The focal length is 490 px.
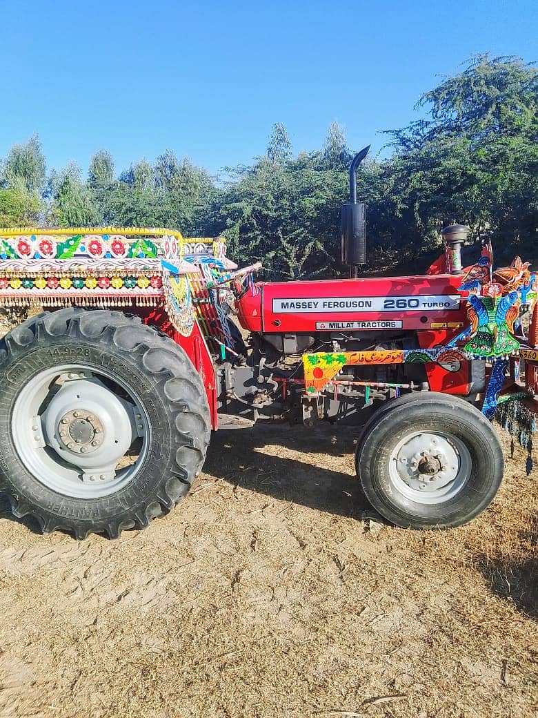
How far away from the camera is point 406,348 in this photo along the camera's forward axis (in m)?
3.47

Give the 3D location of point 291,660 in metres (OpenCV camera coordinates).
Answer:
(0.09, 1.27, 2.08)

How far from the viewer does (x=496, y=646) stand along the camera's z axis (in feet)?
6.92

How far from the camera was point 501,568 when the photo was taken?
2.62 m

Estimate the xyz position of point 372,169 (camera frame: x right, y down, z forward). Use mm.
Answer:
(3286, -6034, 15648)

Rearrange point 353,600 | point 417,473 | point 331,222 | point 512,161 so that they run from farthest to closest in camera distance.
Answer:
1. point 331,222
2. point 512,161
3. point 417,473
4. point 353,600

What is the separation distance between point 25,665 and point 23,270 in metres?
2.12

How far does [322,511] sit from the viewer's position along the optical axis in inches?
130

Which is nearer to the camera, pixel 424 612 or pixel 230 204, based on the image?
pixel 424 612

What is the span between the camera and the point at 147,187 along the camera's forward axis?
1013 inches

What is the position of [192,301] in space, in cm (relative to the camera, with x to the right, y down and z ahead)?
(-57, -43, 366)

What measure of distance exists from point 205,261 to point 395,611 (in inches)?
125

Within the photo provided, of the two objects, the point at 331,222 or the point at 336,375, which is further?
the point at 331,222

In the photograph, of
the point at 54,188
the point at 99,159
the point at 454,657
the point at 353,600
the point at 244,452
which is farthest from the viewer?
the point at 99,159

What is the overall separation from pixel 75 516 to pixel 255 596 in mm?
1232

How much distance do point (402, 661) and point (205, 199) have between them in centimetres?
1849

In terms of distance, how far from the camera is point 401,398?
10.0 feet

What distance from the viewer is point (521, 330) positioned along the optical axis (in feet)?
10.8

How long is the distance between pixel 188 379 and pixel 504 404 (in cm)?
213

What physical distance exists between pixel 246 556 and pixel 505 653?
1372mm

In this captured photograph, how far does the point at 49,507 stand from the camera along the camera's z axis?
300 centimetres

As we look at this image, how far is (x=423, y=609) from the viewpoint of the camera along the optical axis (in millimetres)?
2371

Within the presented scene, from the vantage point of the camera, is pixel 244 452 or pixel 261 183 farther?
pixel 261 183
